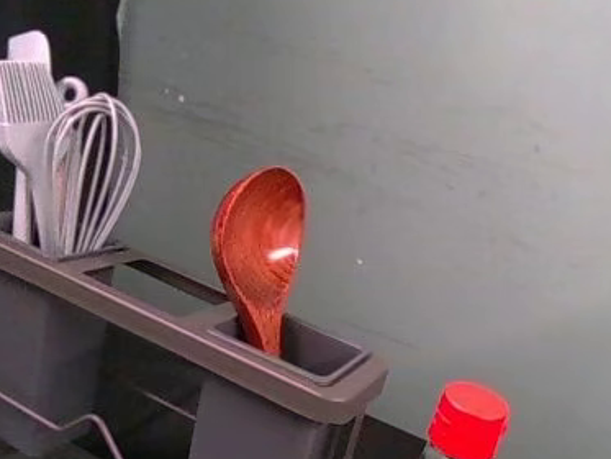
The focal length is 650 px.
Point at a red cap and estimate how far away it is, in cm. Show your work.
Location: (470, 422)
Endpoints: (437, 411), (503, 434)
Apparent size = √((503 − 437)² + (434 − 411)²) = 70 px
Actual size ≈ 2.9 cm
Distance from the camera = focal length × actual size ÷ apparent size = 650 × 2.9 ÷ 70 = 26.9 cm
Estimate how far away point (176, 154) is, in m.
0.954
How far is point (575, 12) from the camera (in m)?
0.728
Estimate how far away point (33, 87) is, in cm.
32.6
